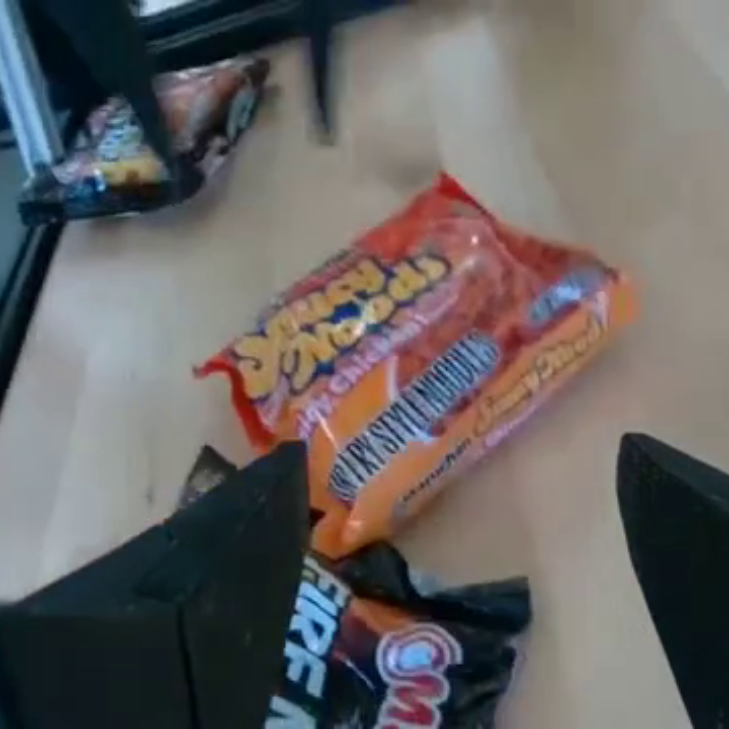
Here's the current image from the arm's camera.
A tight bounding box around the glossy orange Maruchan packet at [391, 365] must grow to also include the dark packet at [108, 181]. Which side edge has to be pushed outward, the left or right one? Left.
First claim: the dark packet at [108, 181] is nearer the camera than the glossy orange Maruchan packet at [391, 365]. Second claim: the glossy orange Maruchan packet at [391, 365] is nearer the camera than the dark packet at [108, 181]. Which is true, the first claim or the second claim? The second claim.
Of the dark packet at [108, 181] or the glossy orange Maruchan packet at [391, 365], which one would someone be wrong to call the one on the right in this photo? The dark packet.
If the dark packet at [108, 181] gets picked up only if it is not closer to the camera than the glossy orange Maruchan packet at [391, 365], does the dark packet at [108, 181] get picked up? Yes.
